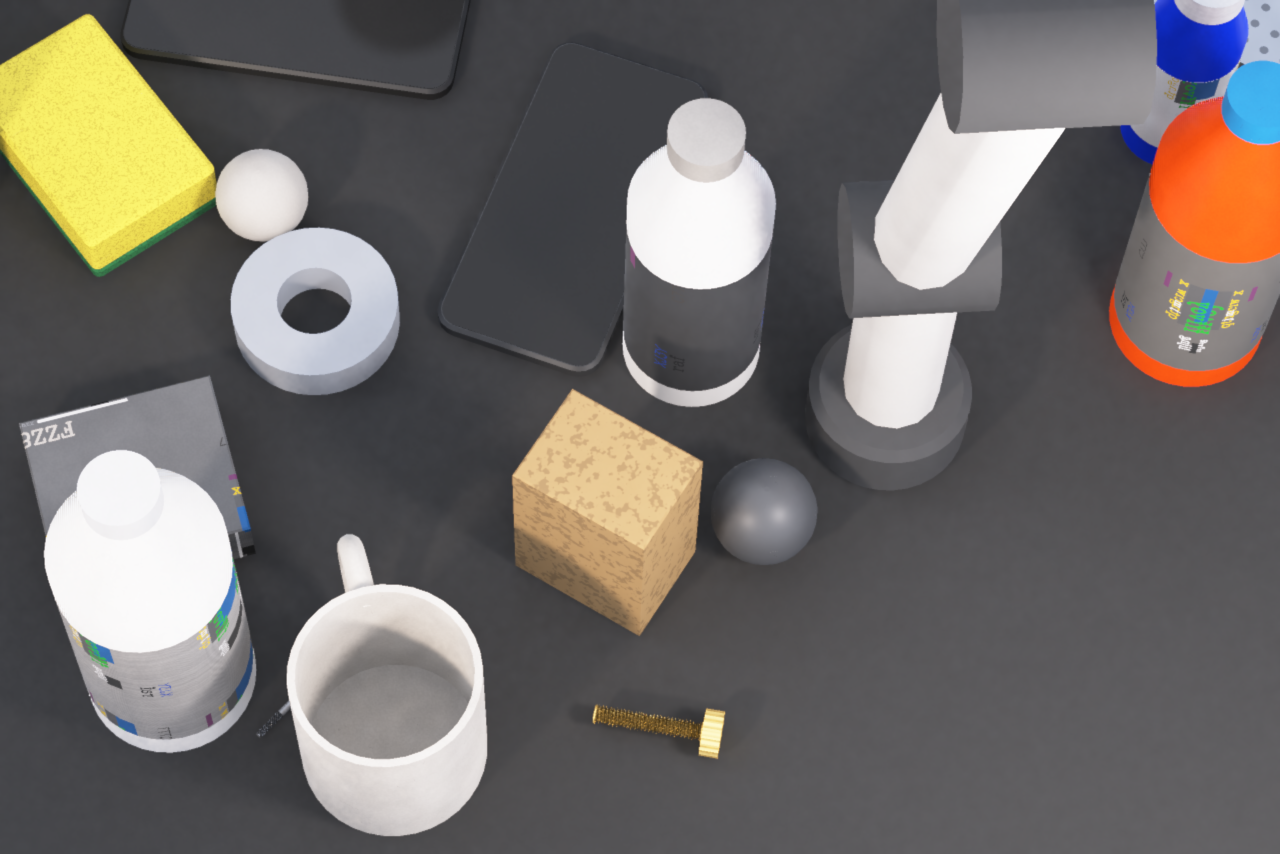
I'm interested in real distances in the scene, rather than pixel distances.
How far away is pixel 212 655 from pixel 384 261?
0.727 feet

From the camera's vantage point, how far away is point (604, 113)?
148.5 cm

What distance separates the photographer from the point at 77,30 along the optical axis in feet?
4.833

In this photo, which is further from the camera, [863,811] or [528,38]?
[528,38]

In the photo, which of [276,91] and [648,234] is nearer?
[648,234]

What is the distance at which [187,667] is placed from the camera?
1.288 m

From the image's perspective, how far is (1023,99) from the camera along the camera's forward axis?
973mm

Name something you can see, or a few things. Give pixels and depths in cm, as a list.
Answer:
- ball [763,511]: 136.6 cm
- bottle [151,604]: 124.0 cm

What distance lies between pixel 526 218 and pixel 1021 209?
0.218m

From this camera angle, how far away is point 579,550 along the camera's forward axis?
1.344 meters

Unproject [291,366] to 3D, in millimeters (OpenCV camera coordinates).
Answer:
(-147, -26, 1416)

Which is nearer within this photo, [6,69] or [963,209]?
[963,209]

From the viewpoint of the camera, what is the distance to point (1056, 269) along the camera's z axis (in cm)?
146.5

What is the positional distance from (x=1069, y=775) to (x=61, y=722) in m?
0.411

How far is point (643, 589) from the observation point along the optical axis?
4.409 ft

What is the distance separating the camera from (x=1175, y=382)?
1.440 metres

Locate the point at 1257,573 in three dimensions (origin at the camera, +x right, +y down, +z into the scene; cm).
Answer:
(25.9, 6.1, 140.4)

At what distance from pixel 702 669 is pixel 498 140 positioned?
266 millimetres
